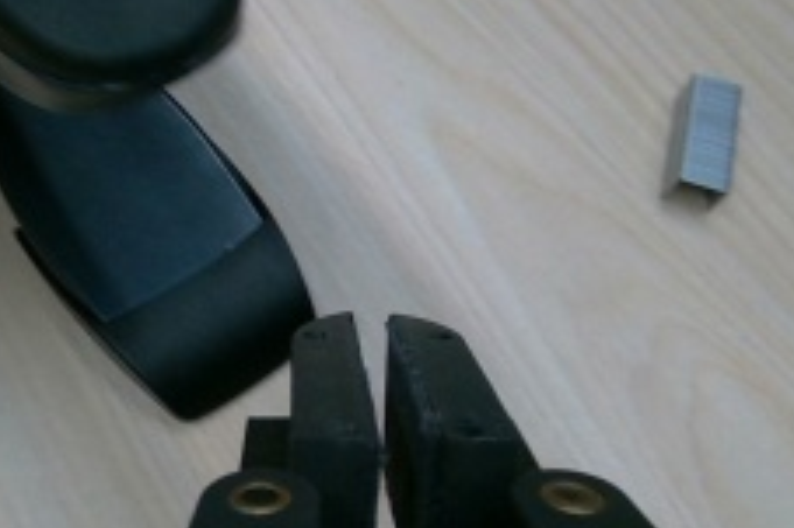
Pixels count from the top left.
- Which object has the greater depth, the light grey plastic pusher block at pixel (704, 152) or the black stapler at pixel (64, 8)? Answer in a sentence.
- Depth comparison of the light grey plastic pusher block at pixel (704, 152) and the black stapler at pixel (64, 8): the farther is the light grey plastic pusher block.
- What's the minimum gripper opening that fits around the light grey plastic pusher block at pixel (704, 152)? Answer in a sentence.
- A gripper closing on the light grey plastic pusher block at pixel (704, 152) needs an opening of about 1.4 centimeters.
